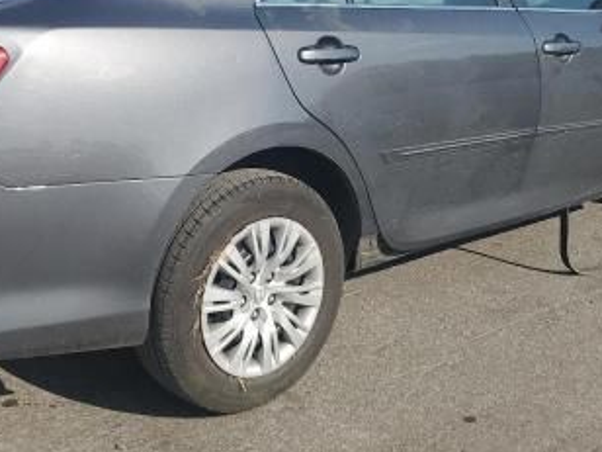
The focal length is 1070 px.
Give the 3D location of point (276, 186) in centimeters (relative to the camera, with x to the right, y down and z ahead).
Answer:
(-7, -12, 322)

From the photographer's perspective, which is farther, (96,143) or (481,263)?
(481,263)

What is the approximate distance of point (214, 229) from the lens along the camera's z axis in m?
3.07

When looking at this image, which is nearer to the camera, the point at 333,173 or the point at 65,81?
the point at 65,81

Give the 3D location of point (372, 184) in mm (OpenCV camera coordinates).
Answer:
(234, -137, 3556)

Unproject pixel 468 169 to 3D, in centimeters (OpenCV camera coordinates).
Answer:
(60, -21, 389)

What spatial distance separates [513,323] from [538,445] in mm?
894

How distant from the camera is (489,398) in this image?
3.53 m

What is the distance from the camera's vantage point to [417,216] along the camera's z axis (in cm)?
379

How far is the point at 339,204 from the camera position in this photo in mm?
3624

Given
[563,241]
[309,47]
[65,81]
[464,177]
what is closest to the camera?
[65,81]

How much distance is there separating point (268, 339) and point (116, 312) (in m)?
0.56

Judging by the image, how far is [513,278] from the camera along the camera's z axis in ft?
15.0

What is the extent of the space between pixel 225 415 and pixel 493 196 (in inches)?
54.7

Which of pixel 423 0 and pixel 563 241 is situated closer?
pixel 423 0

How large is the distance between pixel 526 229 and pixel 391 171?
5.81 ft

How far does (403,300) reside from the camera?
14.0 feet

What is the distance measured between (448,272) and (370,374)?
1.05m

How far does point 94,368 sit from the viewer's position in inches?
142

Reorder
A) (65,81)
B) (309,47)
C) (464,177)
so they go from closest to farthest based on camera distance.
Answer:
(65,81) < (309,47) < (464,177)

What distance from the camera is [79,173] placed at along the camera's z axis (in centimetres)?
280

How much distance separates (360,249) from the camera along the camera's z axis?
3.71 metres

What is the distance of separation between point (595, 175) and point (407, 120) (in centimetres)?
131
